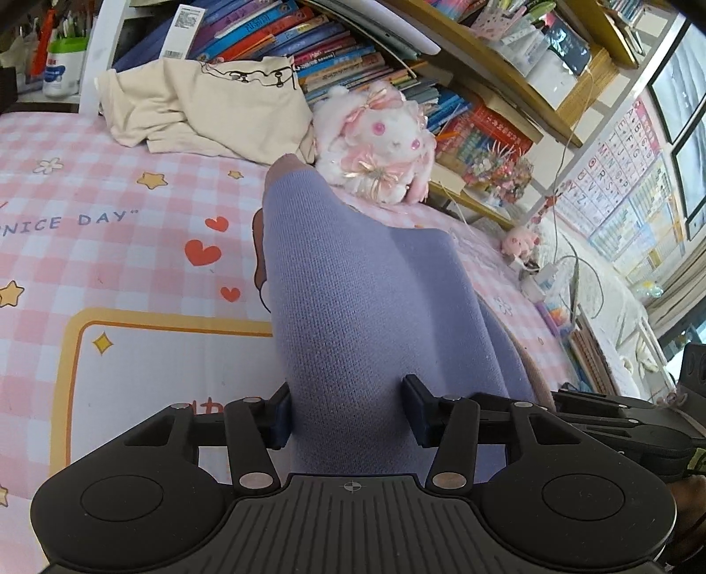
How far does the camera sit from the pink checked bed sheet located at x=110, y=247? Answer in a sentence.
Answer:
Measured from the camera, the pink checked bed sheet located at x=110, y=247 is 0.213 m away.
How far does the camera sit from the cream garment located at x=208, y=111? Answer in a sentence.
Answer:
Measured from the camera, the cream garment located at x=208, y=111 is 0.351 m away.
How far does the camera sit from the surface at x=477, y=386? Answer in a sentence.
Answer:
Measured from the camera, the surface at x=477, y=386 is 0.172 m away.
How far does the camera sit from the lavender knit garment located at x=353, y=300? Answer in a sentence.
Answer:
Measured from the camera, the lavender knit garment located at x=353, y=300 is 0.143 m away.
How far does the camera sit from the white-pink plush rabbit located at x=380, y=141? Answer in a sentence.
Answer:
Measured from the camera, the white-pink plush rabbit located at x=380, y=141 is 0.418 m away.
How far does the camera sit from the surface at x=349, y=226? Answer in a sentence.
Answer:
Measured from the camera, the surface at x=349, y=226 is 0.167 m away.
